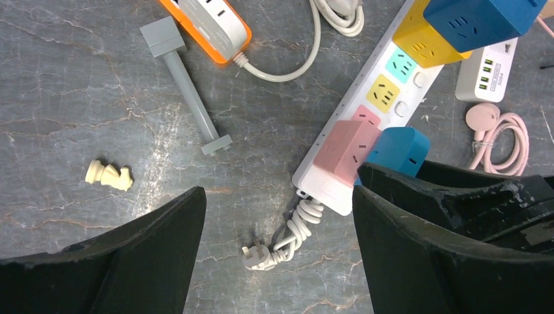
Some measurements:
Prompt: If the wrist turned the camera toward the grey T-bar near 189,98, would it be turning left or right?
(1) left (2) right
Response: (1) left

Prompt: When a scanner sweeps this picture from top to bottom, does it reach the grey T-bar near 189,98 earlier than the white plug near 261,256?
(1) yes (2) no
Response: (1) yes

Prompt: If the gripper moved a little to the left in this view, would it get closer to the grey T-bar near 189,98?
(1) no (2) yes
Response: (2) yes

